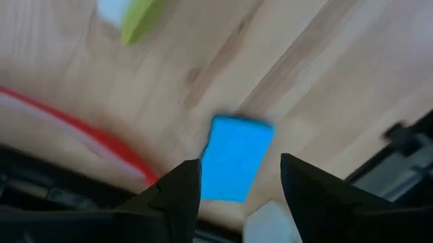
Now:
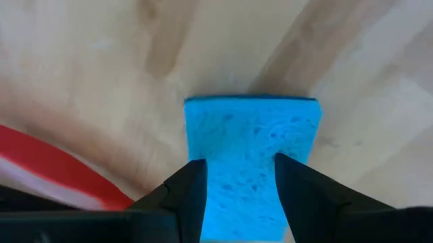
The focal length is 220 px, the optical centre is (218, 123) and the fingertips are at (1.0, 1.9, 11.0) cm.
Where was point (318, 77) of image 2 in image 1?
[262, 113]
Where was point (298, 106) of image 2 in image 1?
[261, 128]
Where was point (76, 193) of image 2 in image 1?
[127, 165]
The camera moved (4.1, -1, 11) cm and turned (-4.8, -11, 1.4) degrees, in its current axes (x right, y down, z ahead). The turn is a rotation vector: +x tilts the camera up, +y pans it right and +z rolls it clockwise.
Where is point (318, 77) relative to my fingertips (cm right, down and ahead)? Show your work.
Match in image 1: (262, 113)
Lens distortion: small, but the point shifts too little to triangulate reliably
Estimated depth ≈ 10.4 cm
Right of the camera = (x - centre x) × depth / focal length = (318 - 218) × 10.4 / 220 = 4.7 cm
Down from the camera = (y - centre y) × depth / focal length = (77 - 123) × 10.4 / 220 = -2.2 cm
From the fingertips = (right, down, depth) - fingertips = (4.7, -2.2, 10.4) - (1.0, 1.9, 11.0) = (3.7, -4.1, -0.6) cm
Is that point where the fingertips would close? no
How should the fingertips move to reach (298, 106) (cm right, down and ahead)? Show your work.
Match in image 1: (261, 128)
Lens distortion: small
Corrected for the turn = (261, 128) rotated by (4.8, 11, -1.4) degrees = (307, 108)
Parallax in x = 307 - 298 = 9 px, too small to triangulate
Estimated depth ≈ 9.7 cm
Right of the camera = (x - centre x) × depth / focal length = (298 - 218) × 9.7 / 220 = 3.5 cm
Down from the camera = (y - centre y) × depth / focal length = (106 - 123) × 9.7 / 220 = -0.7 cm
From the fingertips = (right, down, depth) - fingertips = (3.5, -0.7, 9.7) - (1.0, 1.9, 11.0) = (2.5, -2.6, -1.3) cm
Is that point where the fingertips would close? no
